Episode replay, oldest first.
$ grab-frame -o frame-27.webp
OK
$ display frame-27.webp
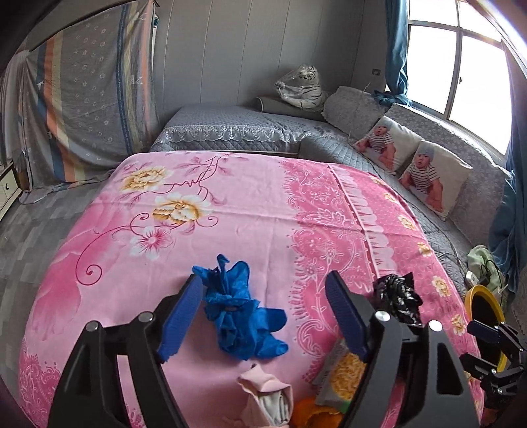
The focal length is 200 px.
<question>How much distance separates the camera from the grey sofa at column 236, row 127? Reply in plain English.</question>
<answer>1.183 m.</answer>
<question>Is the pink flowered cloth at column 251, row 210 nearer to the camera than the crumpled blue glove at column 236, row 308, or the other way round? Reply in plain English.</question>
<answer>Going with the crumpled blue glove.</answer>
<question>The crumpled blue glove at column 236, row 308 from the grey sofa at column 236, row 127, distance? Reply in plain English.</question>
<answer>About 1.231 m.</answer>
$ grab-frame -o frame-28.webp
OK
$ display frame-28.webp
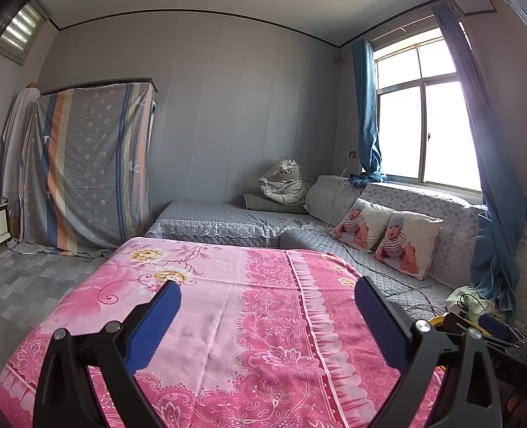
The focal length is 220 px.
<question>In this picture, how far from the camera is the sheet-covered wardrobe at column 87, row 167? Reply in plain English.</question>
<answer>Approximately 1.470 m.</answer>
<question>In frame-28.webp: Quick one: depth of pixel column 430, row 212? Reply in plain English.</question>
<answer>Depth: 1.098 m.</answer>
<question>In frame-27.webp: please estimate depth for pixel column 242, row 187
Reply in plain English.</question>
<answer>Its depth is about 0.371 m.</answer>
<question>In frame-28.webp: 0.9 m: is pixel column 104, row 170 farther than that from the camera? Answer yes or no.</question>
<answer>Yes</answer>
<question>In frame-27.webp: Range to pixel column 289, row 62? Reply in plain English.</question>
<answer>About 1.667 m from the camera.</answer>
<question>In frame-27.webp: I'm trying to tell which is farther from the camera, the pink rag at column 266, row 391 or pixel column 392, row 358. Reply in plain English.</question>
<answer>The pink rag at column 266, row 391 is the farther one.</answer>
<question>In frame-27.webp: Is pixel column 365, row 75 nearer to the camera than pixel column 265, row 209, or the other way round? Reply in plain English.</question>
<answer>Looks like pixel column 265, row 209.</answer>
